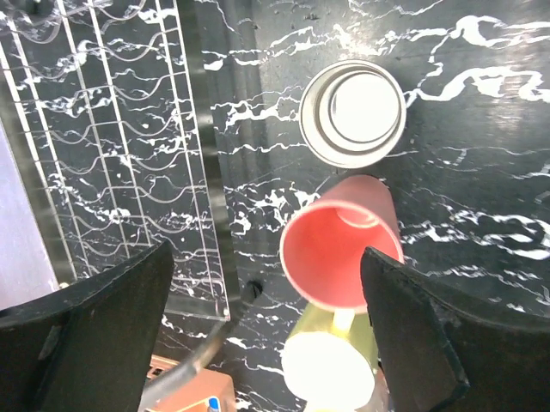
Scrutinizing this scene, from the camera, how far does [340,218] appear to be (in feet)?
1.186

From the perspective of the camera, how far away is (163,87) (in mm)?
391

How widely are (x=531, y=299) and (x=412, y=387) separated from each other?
0.313 metres

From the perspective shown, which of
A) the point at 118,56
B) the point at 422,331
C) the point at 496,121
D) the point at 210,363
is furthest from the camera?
the point at 210,363

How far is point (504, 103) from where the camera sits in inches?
10.85

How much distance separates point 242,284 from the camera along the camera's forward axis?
0.447m

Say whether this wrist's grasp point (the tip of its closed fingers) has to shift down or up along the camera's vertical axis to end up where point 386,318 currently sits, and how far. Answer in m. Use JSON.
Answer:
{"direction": "down", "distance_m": 0.018}

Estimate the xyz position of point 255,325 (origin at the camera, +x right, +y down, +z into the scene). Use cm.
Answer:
(-1.8, 16.2, 46.2)

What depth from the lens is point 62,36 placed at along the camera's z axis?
16.53 inches

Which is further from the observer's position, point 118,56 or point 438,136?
point 118,56

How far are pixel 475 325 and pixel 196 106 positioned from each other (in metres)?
0.369

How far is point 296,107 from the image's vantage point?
1.121 feet

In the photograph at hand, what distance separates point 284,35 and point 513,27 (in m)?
0.188

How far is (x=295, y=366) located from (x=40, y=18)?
511mm

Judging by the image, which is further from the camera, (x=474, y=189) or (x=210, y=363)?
(x=210, y=363)

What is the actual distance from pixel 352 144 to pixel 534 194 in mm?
163

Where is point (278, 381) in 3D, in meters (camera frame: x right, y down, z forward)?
(0.013, 0.250, 0.483)

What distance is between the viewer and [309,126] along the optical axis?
10.79 inches

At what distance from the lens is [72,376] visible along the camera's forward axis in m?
0.075

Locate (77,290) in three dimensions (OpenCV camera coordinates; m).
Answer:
(-0.052, 0.022, 0.090)

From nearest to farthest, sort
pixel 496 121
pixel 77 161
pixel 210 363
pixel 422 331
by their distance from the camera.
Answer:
pixel 422 331, pixel 496 121, pixel 77 161, pixel 210 363

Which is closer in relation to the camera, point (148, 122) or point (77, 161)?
point (148, 122)

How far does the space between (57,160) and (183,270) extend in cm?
25.5

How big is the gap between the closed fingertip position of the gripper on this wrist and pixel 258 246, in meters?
0.269

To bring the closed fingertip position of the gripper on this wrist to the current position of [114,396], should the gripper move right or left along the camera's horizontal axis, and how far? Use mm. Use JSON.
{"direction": "left", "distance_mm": 42}

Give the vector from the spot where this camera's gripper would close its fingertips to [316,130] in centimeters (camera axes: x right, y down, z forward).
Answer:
(4.2, -8.4, 13.6)

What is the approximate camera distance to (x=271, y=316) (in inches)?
17.58
